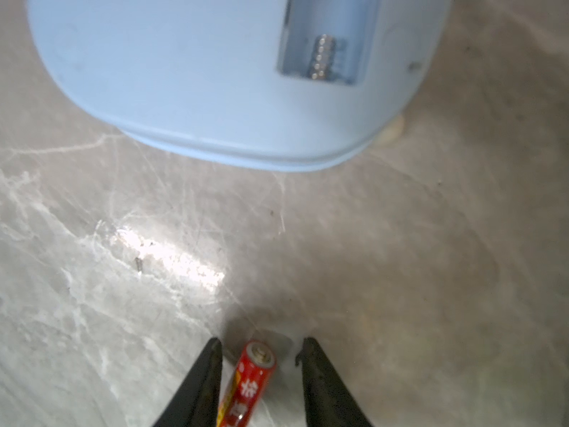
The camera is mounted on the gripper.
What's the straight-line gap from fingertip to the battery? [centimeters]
approx. 0.9 cm
